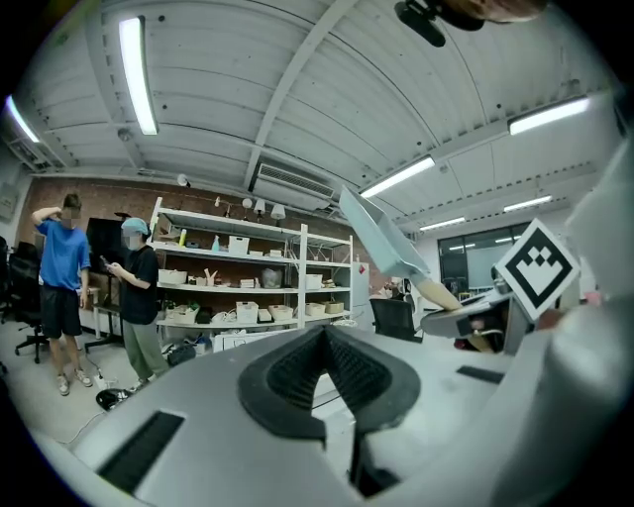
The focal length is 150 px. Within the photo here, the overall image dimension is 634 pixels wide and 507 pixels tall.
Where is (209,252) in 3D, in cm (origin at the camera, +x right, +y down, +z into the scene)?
(-128.7, -1.6, 153.2)

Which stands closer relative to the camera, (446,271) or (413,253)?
(413,253)

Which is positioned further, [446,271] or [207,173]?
[446,271]

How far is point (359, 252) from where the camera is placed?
371.4 centimetres

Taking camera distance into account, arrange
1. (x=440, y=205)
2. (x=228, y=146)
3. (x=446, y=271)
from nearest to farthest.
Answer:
(x=228, y=146) < (x=440, y=205) < (x=446, y=271)

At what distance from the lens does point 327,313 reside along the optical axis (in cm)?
234.1

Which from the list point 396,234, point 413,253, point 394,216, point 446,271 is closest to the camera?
point 413,253

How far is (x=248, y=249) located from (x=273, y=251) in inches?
28.85

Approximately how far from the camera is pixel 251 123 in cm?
134.9

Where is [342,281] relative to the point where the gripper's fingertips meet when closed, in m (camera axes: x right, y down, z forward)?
(0.431, 0.492, 2.719)

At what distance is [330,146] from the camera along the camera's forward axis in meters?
1.749

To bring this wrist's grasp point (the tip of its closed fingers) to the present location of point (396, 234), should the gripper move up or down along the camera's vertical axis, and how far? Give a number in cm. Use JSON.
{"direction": "up", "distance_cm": 9.9}

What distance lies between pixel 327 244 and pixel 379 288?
2.270 meters

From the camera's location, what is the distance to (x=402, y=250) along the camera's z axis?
1.029ft

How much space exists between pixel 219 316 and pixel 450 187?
435.5cm

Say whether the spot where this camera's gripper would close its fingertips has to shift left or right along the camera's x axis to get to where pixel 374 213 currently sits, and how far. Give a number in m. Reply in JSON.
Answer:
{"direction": "right", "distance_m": 0.131}

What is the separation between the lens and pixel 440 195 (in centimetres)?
256.7

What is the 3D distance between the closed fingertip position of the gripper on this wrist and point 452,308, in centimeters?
18.0

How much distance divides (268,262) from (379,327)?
193.5cm

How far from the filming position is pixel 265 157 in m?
1.932

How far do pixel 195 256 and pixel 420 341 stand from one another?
324.5cm

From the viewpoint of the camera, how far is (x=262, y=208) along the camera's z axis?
1.984 metres

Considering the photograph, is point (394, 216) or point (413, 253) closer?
point (413, 253)

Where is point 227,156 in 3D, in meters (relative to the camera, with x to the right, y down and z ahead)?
(-1.403, -1.476, 1.847)

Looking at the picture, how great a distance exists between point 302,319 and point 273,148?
243.5 cm

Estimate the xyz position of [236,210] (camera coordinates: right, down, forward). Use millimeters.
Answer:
(-1438, -746, 2354)

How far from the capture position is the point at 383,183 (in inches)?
75.96
